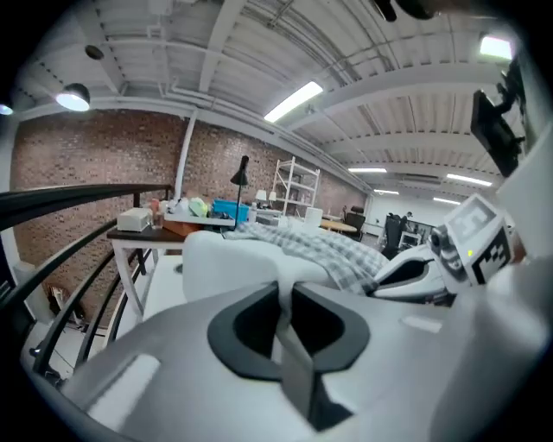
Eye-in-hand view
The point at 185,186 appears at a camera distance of 2.24 metres.
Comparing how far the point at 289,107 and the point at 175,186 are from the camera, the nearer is the point at 289,107.
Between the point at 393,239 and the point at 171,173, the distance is 4.43 metres.
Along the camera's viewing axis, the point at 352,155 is 3.84 metres out.
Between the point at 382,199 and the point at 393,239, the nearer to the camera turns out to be the point at 393,239.
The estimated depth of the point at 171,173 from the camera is 2.05 metres.
